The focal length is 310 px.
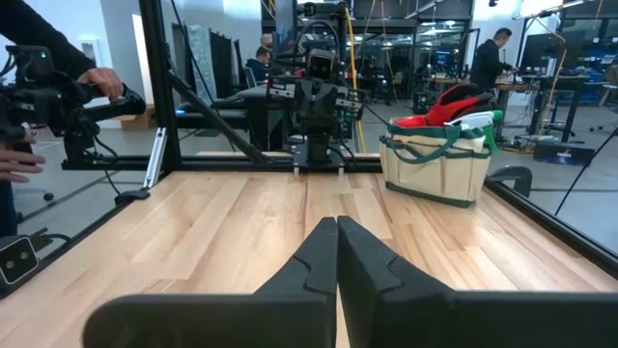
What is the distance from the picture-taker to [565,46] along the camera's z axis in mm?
3898

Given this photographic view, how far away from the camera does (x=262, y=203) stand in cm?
59.5

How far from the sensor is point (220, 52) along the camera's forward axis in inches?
209.61

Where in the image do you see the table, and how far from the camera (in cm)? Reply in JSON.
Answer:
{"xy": [193, 222], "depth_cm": 51.9}

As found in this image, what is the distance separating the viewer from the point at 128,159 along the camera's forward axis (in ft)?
2.624

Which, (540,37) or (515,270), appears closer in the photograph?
(515,270)

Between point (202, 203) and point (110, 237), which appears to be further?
point (202, 203)

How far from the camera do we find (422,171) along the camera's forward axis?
0.586 m

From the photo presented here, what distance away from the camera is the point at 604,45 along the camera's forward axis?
186.12 inches

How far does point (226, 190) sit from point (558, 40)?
5.054 metres

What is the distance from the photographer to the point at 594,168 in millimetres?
3516

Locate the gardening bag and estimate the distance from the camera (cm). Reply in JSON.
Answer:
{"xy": [435, 166], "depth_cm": 56.8}

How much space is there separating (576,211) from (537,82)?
2.405 m

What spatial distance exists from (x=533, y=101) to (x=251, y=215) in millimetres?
5283

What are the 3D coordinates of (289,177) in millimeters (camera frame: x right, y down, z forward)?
(-40, 4, 730)

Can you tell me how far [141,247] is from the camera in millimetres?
446

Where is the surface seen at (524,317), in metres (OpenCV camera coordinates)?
(0.025, 0.016, 0.035)

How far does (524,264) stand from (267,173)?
0.527 meters

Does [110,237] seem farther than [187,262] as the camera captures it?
Yes
